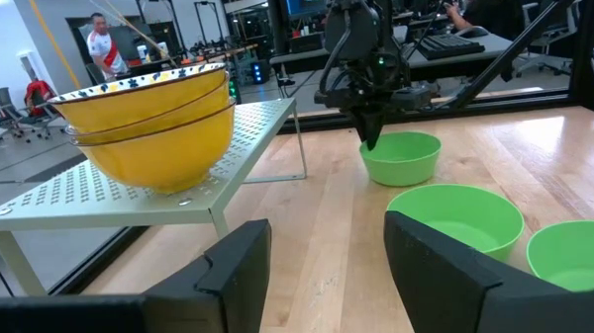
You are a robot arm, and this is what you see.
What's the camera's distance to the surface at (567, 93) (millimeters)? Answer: 639 millimeters
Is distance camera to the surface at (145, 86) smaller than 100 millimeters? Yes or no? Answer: no
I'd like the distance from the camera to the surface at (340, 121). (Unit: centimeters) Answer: 75.3 centimeters
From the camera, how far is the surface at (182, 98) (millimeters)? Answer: 196 millimeters
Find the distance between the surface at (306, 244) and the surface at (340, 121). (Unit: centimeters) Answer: 43.2 centimeters
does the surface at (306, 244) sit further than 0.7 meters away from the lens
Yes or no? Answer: no
